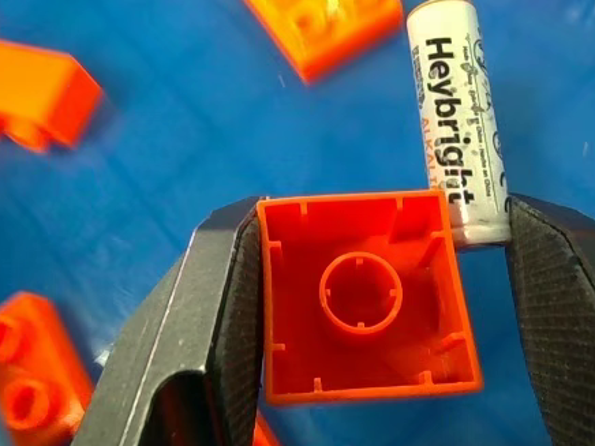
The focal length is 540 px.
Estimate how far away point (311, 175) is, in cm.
13.8
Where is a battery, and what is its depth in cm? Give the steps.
Location: (464, 112)
Opposite edges: (423, 128), (494, 116)
Span in pixels = √((494 − 423)² + (128 − 116)²) = 72 px
Physical span ≈ 1.4 cm
Distance from the camera = focal length × physical span / span in pixels = 540 × 1.4 / 72 = 10.5 cm
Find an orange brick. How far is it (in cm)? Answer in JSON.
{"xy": [367, 315], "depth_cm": 9.8}
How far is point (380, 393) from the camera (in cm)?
8.1
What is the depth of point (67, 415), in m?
0.111
